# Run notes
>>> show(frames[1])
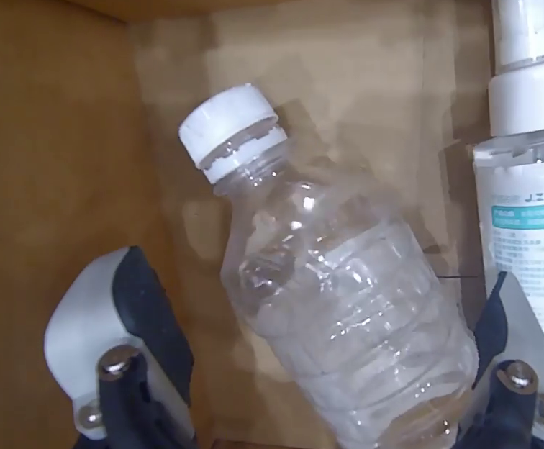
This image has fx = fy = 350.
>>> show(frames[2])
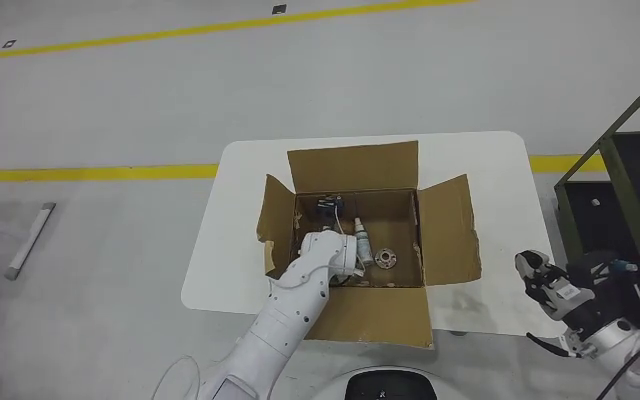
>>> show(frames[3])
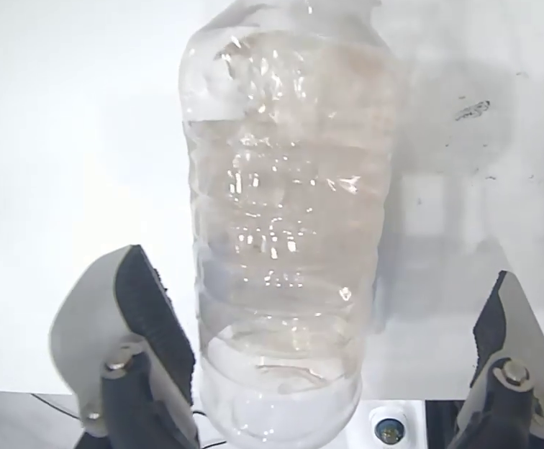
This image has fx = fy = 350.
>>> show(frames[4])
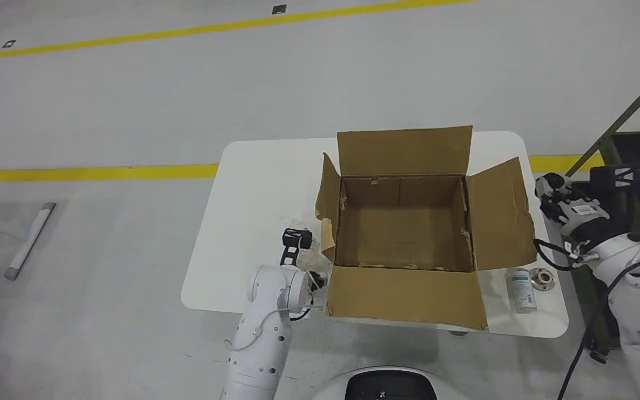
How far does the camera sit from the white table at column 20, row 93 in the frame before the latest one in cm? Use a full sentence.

The camera is separated from the white table at column 20, row 93 in the frame before the latest one by 16.9 cm.

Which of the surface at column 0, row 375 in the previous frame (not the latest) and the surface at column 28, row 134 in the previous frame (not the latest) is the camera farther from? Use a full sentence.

Comparing the surface at column 0, row 375 in the previous frame (not the latest) with the surface at column 28, row 134 in the previous frame (not the latest), the object at greater depth is the surface at column 0, row 375 in the previous frame (not the latest).

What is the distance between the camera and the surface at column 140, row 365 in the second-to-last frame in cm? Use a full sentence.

In camera coordinates, the surface at column 140, row 365 in the second-to-last frame has a depth of 8.5 cm.

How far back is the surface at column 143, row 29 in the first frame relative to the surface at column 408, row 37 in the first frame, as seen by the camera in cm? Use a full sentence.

Compared with the surface at column 408, row 37 in the first frame, the surface at column 143, row 29 in the first frame is farther from the lens by 3.6 cm.

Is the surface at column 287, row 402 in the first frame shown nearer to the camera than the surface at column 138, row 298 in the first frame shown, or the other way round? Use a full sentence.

For the surface at column 138, row 298 in the first frame shown versus the surface at column 287, row 402 in the first frame shown, closer to the camera is the surface at column 138, row 298 in the first frame shown.

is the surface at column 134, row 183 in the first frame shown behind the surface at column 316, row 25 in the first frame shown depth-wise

Yes.

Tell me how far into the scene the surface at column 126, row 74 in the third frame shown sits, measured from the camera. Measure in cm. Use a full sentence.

The range from the camera to the surface at column 126, row 74 in the third frame shown is 15.5 cm.

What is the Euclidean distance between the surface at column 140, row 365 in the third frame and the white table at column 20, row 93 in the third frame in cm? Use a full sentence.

The Euclidean distance from the surface at column 140, row 365 in the third frame to the white table at column 20, row 93 in the third frame measures 14.8 cm.

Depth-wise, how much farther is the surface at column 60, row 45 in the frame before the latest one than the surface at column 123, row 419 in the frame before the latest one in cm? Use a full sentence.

Subtracting the depth of the surface at column 123, row 419 in the frame before the latest one from that of the surface at column 60, row 45 in the frame before the latest one gives 8.4 cm.

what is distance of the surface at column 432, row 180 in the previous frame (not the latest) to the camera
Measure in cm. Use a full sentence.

In camera coordinates, the surface at column 432, row 180 in the previous frame (not the latest) has a depth of 13.7 cm.

